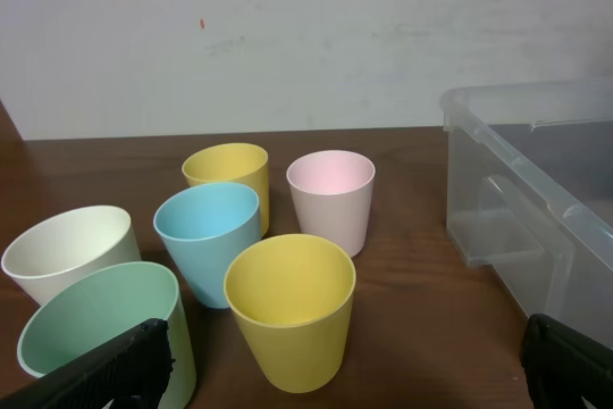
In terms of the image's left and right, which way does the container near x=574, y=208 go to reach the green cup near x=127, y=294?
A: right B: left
B

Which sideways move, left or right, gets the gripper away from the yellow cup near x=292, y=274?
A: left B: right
B

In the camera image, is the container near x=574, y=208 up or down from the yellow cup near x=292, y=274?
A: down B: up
B

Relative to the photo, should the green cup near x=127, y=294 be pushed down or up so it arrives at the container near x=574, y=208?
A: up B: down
A

